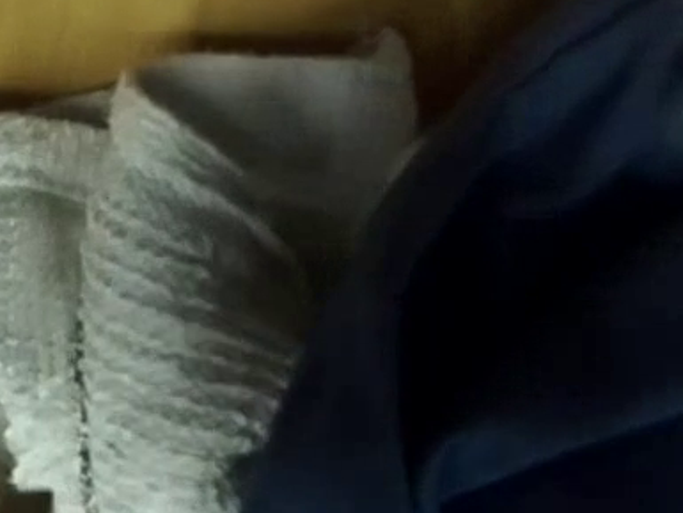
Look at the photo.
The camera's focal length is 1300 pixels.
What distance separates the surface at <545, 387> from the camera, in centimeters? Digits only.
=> 17.9
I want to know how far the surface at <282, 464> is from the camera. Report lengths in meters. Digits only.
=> 0.179
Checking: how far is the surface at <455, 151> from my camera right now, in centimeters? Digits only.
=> 18.6
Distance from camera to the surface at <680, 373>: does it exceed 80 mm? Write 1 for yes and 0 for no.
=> 1
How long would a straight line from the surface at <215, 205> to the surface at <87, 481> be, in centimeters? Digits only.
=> 5.5
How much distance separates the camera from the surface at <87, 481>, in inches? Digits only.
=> 8.9
